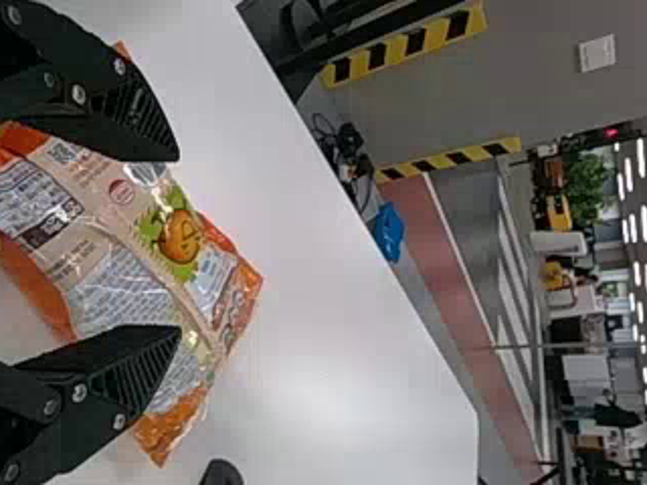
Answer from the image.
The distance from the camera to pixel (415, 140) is 7.4 ft.
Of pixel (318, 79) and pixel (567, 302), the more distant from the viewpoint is pixel (567, 302).
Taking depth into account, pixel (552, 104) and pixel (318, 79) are 3.6 ft apart.
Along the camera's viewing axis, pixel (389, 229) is 8.0 ft out.
